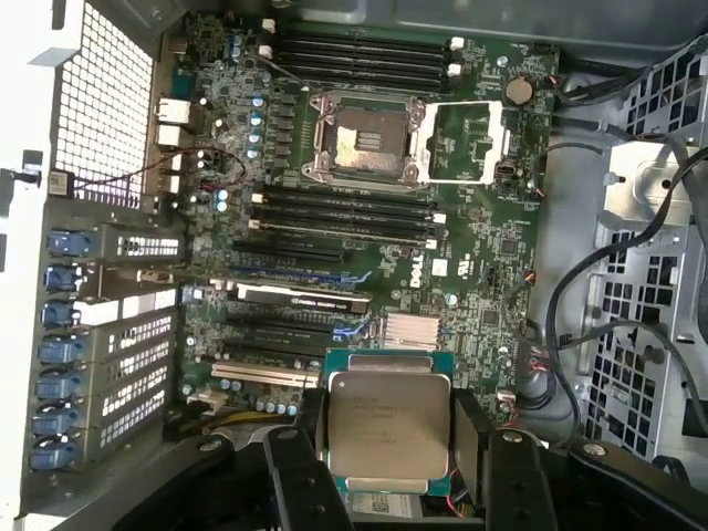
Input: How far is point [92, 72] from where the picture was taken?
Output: I'd estimate 25.5 centimeters.
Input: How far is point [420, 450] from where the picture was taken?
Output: I'd estimate 15.5 centimeters.
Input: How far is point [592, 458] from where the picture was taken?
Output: I'd estimate 10.0 centimeters.
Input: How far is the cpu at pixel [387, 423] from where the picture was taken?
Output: I'd estimate 15.5 centimeters.
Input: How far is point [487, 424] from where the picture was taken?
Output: I'd estimate 12.5 centimeters.
